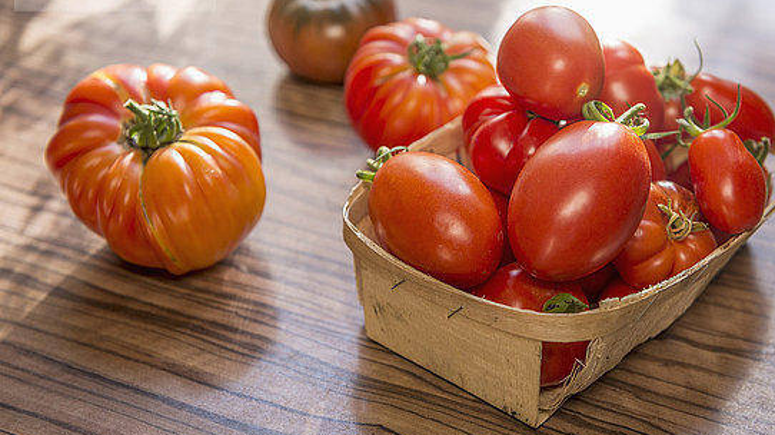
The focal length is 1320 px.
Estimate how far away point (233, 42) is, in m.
0.794
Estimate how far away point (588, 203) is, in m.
0.491
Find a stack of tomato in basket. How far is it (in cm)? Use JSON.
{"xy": [578, 178], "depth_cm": 49.3}
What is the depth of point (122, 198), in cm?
57.7
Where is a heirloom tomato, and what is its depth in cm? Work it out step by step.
Pixel: (160, 165)
Edges: (69, 93), (246, 233)
Size in pixels = sqrt((246 - 69)**2 + (233 - 93)**2) = 226 px
Real size ~ 10.1 cm
Depth = focal length * real size / size in pixels = 1320 * 10.1 / 226 = 59.0 cm
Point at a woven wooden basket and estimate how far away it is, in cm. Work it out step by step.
Pixel: (502, 329)
Edges: (365, 316), (768, 218)
Size in pixels = sqrt((768 - 365)**2 + (316 - 218)**2) = 415 px
Real size ~ 16.5 cm
Depth = focal length * real size / size in pixels = 1320 * 16.5 / 415 = 52.5 cm
